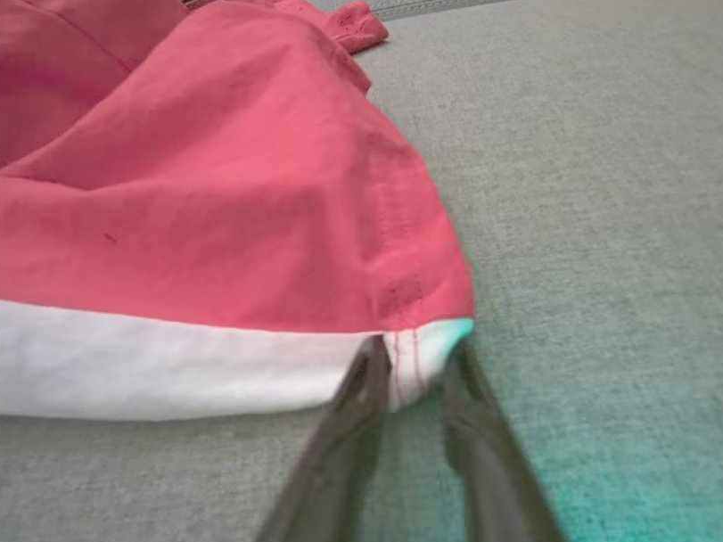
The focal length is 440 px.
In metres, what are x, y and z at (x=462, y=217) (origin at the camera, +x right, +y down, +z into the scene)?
(0.031, -0.016, 0.135)

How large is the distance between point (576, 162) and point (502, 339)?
7.4 centimetres

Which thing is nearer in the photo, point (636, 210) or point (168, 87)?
point (636, 210)

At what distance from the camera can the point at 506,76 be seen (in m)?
0.19

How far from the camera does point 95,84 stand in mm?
197

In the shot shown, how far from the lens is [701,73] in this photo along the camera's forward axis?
16.7cm

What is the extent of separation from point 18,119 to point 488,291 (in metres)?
0.18

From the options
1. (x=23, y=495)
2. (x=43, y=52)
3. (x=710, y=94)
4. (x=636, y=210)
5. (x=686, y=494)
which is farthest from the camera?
(x=43, y=52)

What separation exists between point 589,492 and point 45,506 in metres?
0.12

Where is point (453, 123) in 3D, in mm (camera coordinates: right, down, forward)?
(36, -57, 172)

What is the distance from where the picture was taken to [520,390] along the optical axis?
0.09 metres

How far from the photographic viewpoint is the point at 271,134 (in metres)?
0.15

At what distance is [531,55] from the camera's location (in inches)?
8.01

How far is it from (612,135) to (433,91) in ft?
0.26

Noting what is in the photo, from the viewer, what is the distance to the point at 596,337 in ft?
0.32

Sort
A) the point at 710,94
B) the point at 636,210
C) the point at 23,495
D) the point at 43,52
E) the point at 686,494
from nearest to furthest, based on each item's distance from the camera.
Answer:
the point at 686,494, the point at 23,495, the point at 636,210, the point at 710,94, the point at 43,52

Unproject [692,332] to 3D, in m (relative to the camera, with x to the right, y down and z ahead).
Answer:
(0.076, 0.014, 0.093)

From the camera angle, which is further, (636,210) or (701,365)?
(636,210)

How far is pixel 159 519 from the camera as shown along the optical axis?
89mm

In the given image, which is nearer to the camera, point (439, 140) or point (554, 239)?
point (554, 239)

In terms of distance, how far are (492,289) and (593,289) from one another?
2.5 cm

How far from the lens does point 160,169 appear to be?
15.6 centimetres
